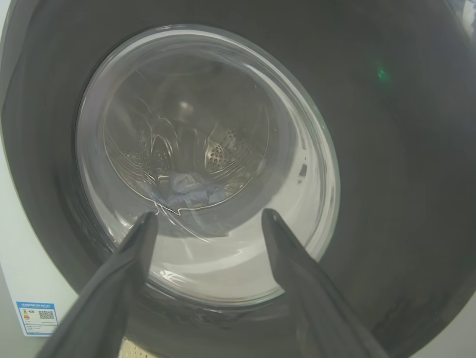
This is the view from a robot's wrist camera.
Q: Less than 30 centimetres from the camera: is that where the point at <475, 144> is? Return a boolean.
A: True
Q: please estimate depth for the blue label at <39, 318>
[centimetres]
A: About 41.7 centimetres.
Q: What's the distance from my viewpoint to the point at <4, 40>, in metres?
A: 0.219 metres from the camera.
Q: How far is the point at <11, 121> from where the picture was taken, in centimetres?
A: Around 24.7 centimetres.
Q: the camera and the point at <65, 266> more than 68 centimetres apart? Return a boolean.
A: False
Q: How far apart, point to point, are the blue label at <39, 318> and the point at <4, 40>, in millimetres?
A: The distance is about 486 millimetres.
